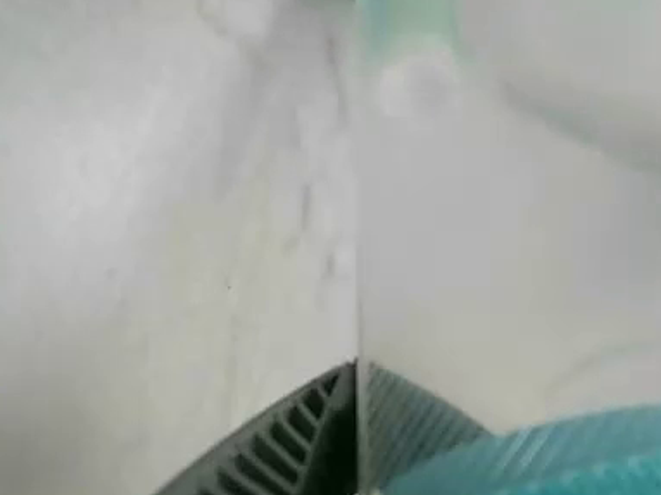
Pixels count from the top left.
camera to the spot at <327, 226> distance pls
Give it in centimeters.
Estimated at 25.4 centimeters.
the depth at the spot at <135, 407>, in centimeters?
Somewhere near 27.5 centimeters.
How far away does the spot at <76, 31> sit from the point where this was shot, in centimeters?
Close to 24.9 centimeters.
Is it more than 50 centimeters from the camera to the spot at <223, 54>? Yes or no?
No
Find the depth of the spot at <264, 226>. Give it in centimeters.
The camera is 25.6 centimeters from the spot at <264, 226>.
How far does the spot at <221, 333> lie from the point of view of this shot, in centimeters?
26.6 centimeters, roughly.
depth from camera for the spot at <151, 166>
Give it in centimeters.
Roughly 25.6 centimeters.
